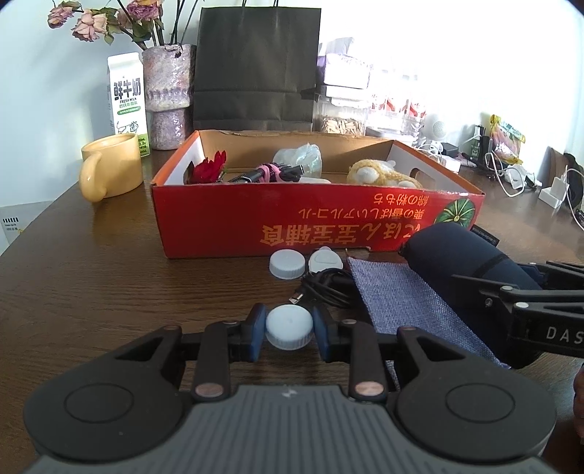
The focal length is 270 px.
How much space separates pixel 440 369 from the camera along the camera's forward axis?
0.062m

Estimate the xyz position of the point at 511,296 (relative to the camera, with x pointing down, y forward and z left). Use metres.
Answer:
(0.029, 0.108, -0.119)

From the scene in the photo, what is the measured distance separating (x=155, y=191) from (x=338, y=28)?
63.1 centimetres

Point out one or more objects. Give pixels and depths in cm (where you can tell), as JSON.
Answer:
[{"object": "white bottle cap", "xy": [289, 330], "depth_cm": 13.5}, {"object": "black paper bag", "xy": [255, 69], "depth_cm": 47.8}, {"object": "milk carton", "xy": [127, 98], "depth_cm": 41.9}, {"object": "yellow mug", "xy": [109, 166], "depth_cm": 30.9}, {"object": "blue-grey cloth", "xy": [398, 298], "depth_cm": 17.5}, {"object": "coiled black cable", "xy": [325, 288]}]

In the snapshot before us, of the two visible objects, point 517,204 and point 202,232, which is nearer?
point 202,232

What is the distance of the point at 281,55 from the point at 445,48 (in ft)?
1.655

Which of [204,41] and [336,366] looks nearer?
[336,366]

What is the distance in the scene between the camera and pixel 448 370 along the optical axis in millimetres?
60

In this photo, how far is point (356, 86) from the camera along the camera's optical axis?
0.491 metres

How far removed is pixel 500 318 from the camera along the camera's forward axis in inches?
4.44

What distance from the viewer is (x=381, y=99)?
1.924ft

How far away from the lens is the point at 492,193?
49.8 centimetres

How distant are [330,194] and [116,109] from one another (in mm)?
484

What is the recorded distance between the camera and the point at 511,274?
13.9 centimetres

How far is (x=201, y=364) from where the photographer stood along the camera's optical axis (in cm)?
7.0

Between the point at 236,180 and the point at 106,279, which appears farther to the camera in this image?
the point at 236,180

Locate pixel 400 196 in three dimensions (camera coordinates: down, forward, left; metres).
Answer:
(-0.041, 0.224, -0.097)

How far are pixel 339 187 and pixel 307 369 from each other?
0.448ft
